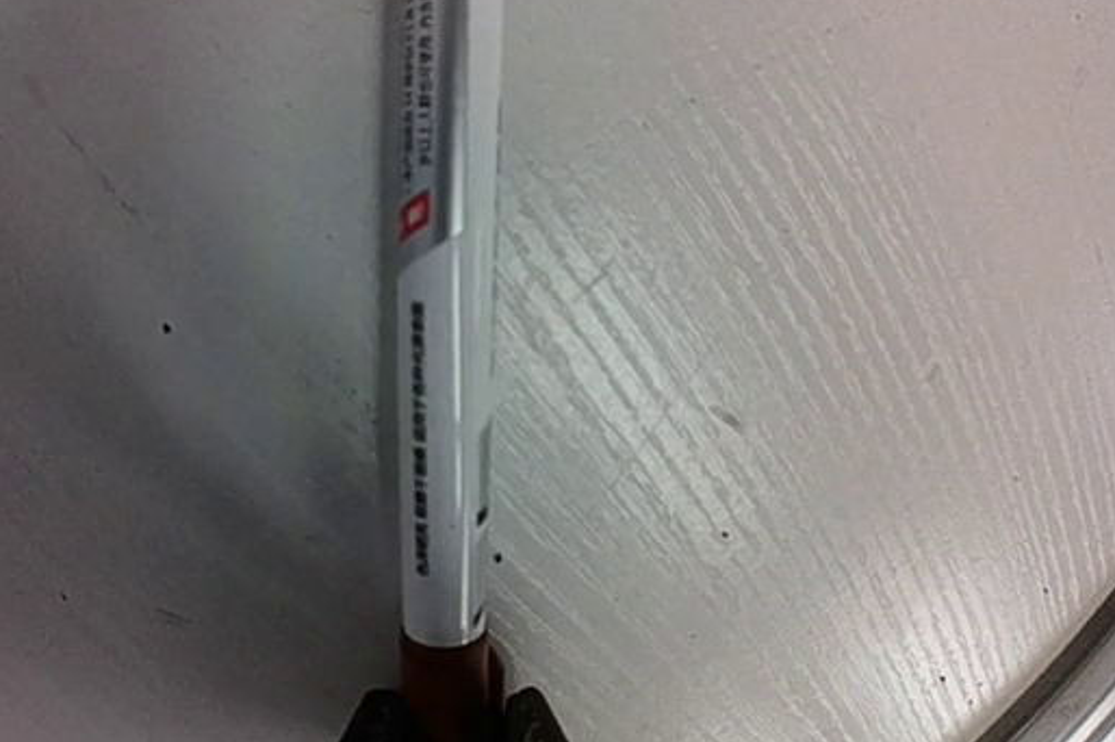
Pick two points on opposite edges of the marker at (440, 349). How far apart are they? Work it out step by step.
Real size ≈ 1.1 cm
Edge pixels: (397, 349), (490, 349)
Size in pixels = 490 - 397 = 93 px
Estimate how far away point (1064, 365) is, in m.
0.101
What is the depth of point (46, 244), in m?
0.077
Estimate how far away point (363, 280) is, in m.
0.083
